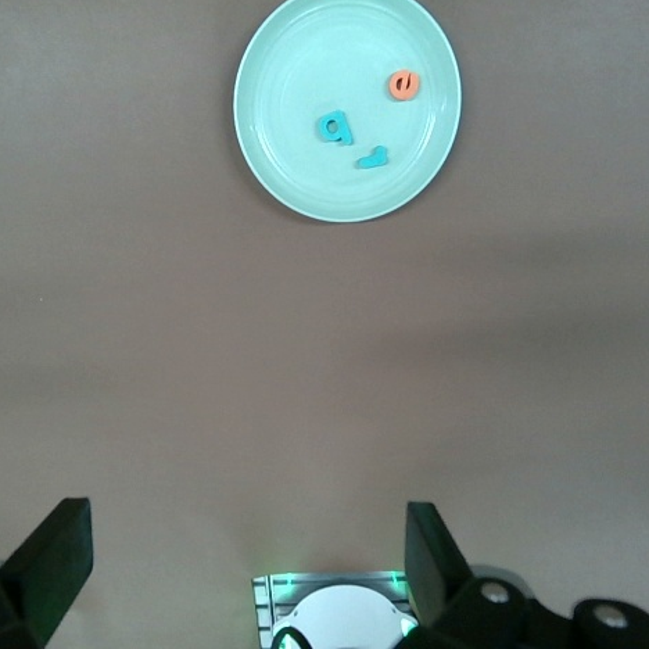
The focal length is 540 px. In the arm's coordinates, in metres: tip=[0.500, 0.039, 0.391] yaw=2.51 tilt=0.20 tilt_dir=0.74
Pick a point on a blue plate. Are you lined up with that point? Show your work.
Blue plate: pixel (323, 56)
Spot straight below the gripper: (289, 256)
Offset right in the picture ≈ 0.033 m
Offset up in the picture ≈ 0.182 m
Picture right, in the arm's axes = (cos(yaw), sin(yaw)) = (cos(2.51), sin(2.51)) = (-0.807, 0.590)
Picture up, in the arm's axes = (-sin(yaw), cos(yaw)) = (-0.590, -0.807)
Move = offset right × picture right + offset up × picture up = 0.033 × (-0.807, 0.590) + 0.182 × (-0.590, -0.807) = (-0.134, -0.127) m
Target = tip + move = (0.500, 0.039) + (-0.134, -0.127) = (0.366, -0.088) m
Length of the move = √((-0.134)² + (-0.127)²) = 0.185 m
Lined up (within 0.02 m)? 0.185 ≥ 0.02, so no
